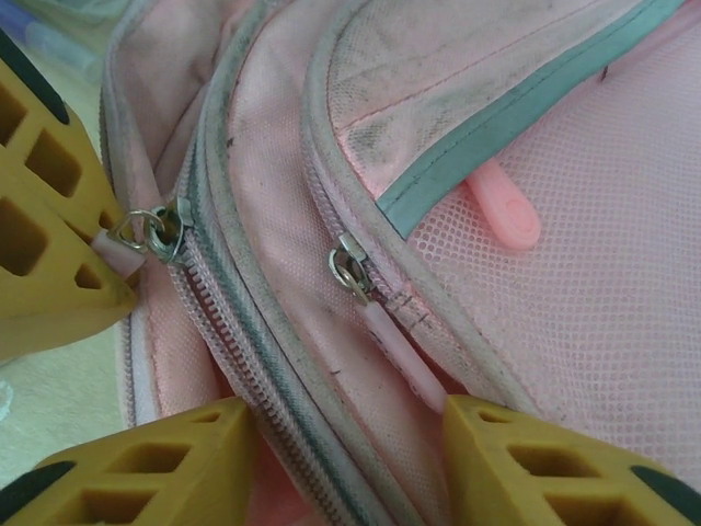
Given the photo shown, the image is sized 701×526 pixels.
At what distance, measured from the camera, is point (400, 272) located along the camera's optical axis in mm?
88

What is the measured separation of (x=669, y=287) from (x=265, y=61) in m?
0.135

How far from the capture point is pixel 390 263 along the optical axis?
0.289 feet

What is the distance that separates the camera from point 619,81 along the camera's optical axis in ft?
0.544

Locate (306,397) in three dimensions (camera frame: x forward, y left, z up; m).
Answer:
(0.083, 0.008, -0.026)

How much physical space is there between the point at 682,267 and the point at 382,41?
0.383ft

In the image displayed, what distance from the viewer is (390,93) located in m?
0.108

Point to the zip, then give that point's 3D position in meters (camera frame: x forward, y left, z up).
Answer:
(263, 362), at (0.086, 0.017, -0.020)

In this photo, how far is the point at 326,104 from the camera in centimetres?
9.9

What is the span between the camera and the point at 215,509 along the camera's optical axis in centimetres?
6.5

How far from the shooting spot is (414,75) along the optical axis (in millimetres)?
112

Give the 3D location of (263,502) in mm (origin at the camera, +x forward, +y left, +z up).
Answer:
(95, 19, -54)

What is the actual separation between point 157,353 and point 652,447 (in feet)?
0.403

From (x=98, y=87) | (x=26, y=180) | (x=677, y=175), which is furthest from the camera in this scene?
(x=98, y=87)

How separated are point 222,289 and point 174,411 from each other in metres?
0.030

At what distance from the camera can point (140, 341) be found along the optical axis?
94 millimetres

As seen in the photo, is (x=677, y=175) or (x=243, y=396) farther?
(x=677, y=175)
